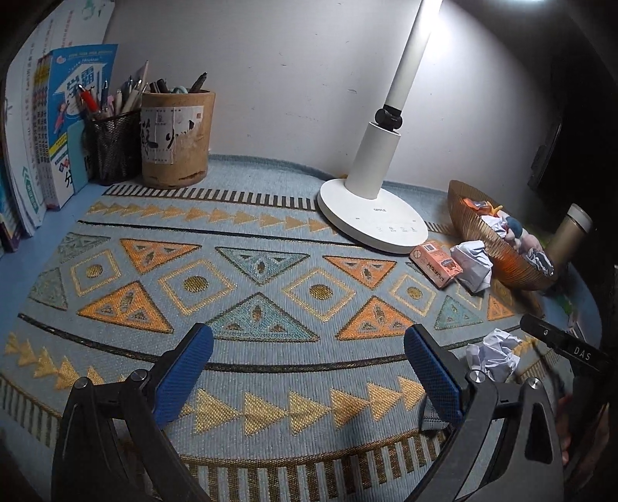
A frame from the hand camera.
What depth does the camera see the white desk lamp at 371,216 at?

Roughly 27.8 cm.

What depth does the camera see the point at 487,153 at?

Roughly 35.5 cm.

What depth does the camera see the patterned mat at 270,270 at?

Roughly 19.8 cm.

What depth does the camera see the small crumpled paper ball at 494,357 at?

Roughly 13.7 cm.

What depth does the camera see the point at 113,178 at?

Roughly 23.4 cm.

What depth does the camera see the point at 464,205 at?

Roughly 27.2 cm.

